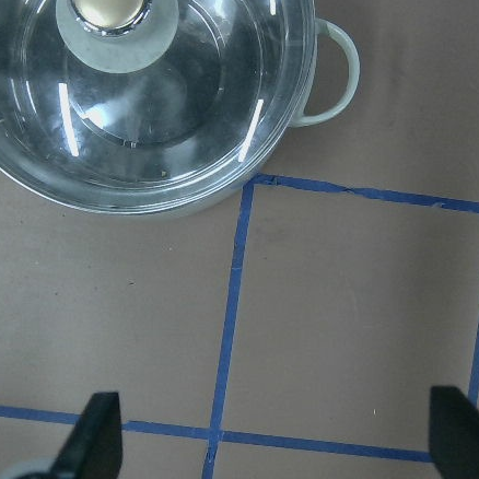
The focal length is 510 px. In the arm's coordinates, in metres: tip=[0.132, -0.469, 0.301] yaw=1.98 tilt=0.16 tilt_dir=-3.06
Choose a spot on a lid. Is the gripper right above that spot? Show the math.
Lid: at (128, 84)
Spot straight below the gripper: (231, 294)
Gap right in the picture ≈ -0.084 m
Gap up in the picture ≈ 0.179 m
Picture right, in the arm's axes = (cos(yaw), sin(yaw)) = (cos(1.98), sin(1.98)) = (-0.398, 0.917)
Picture up, in the arm's axes = (-sin(yaw), cos(yaw)) = (-0.917, -0.398)
Move = gap right · picture right + gap up · picture up = -0.084 · (-0.398, 0.917) + 0.179 · (-0.917, -0.398) = (-0.131, -0.148) m
New position = tip + move = (0.132, -0.469) + (-0.131, -0.148) = (0.001, -0.617) m
Distance to move = √((-0.131)² + (-0.148)²) = 0.198 m
Lined up (within 0.02 m)? 0.198 ≥ 0.02, so no
